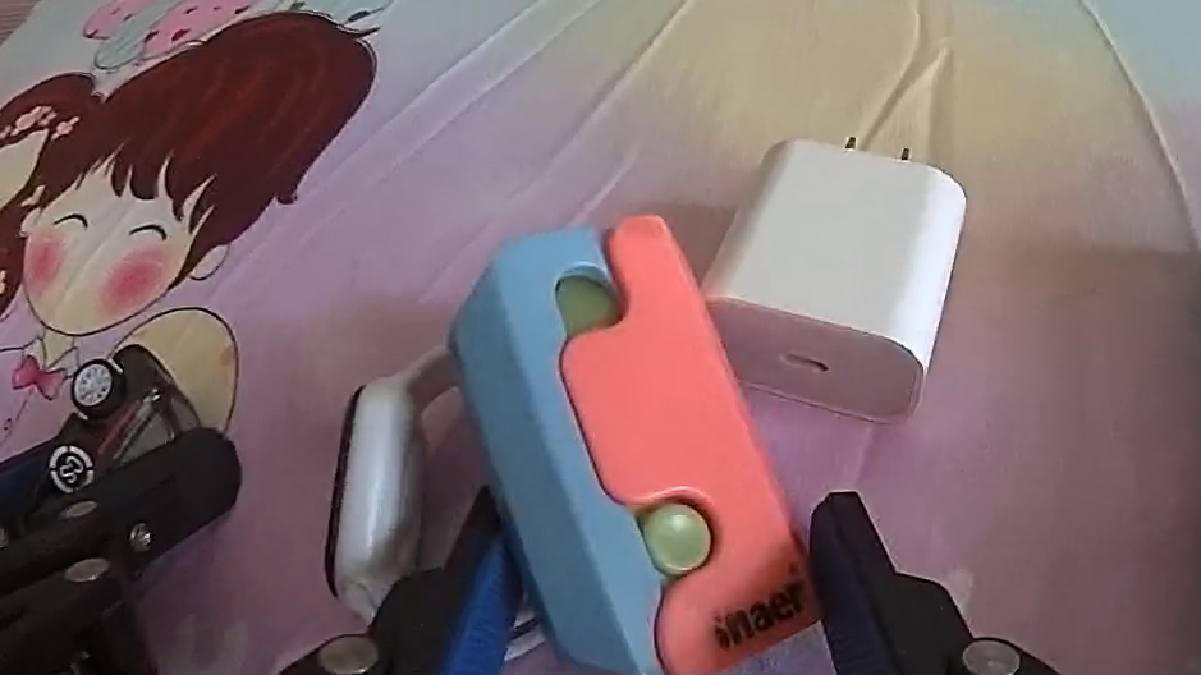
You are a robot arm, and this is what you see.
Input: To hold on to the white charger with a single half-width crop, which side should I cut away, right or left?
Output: left
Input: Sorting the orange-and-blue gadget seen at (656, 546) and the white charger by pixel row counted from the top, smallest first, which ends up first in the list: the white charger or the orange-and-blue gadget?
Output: the white charger
